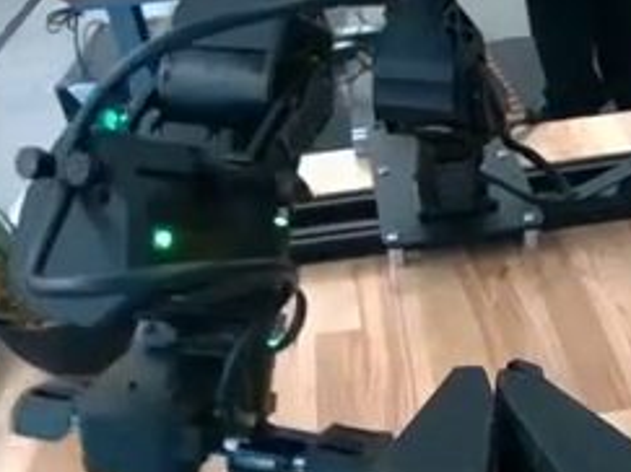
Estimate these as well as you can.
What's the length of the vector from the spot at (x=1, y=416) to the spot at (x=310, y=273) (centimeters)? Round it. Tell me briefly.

Estimated: 24 centimetres.

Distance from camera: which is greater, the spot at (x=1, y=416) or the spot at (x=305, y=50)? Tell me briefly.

Looks like the spot at (x=1, y=416).

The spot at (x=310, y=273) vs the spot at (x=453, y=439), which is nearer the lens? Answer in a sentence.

Pretty sure it's the spot at (x=453, y=439).

